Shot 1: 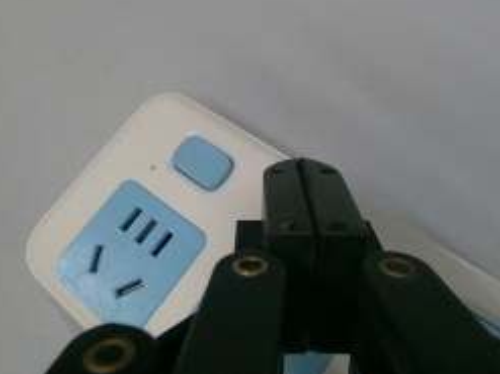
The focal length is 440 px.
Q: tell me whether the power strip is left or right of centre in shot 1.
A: Left.
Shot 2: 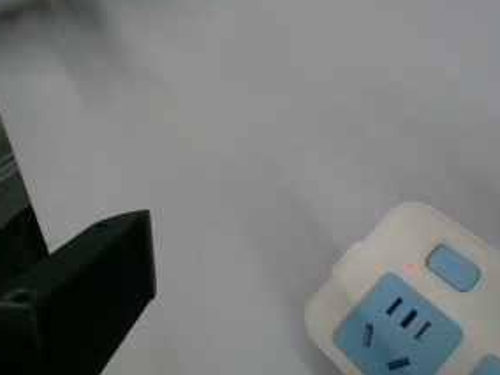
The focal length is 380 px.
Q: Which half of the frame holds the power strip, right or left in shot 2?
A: Right.
